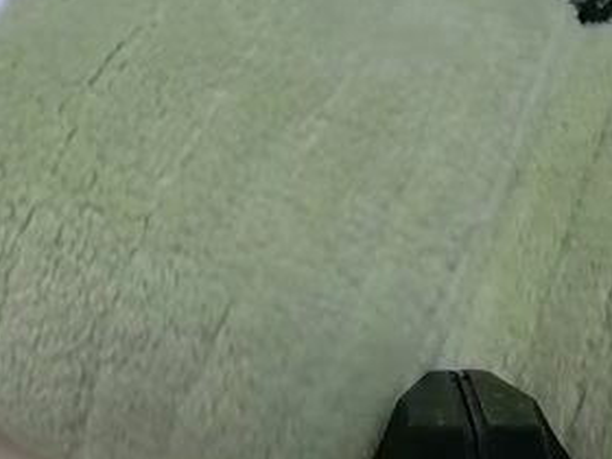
- Estimate depth: the spot at 444,442. (in millimetres)
- Roughly 140 mm
- Estimate depth: the spot at 204,195. (in millimetres)
- Roughly 178 mm
- Estimate depth: the spot at 44,90. (in millimetres)
- Roughly 184 mm
